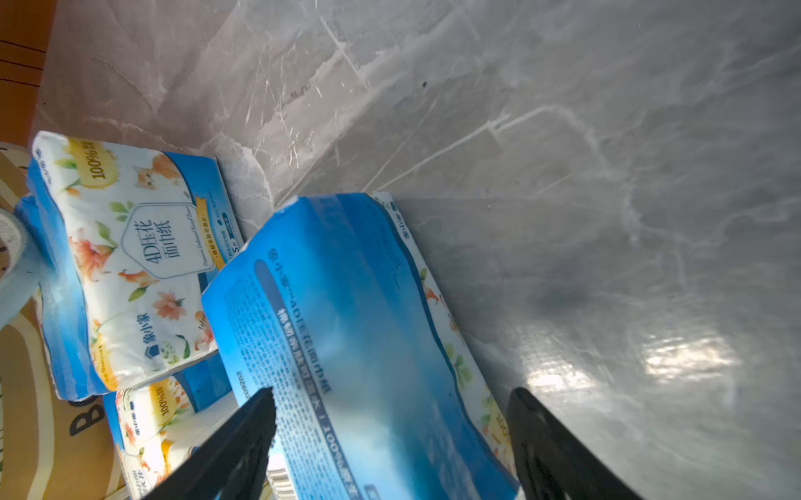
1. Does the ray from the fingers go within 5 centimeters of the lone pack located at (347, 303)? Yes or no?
yes
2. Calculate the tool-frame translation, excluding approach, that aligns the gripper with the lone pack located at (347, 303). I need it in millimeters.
In the gripper's frame, pointing the fingers straight at the lone pack located at (347, 303) calls for a shift of 16 millimeters left and 28 millimeters up.
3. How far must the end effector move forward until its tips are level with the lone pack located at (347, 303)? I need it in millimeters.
Only counting the approach direction, the lone pack located at (347, 303) is forward of the fingertip plane by 15 millimeters.
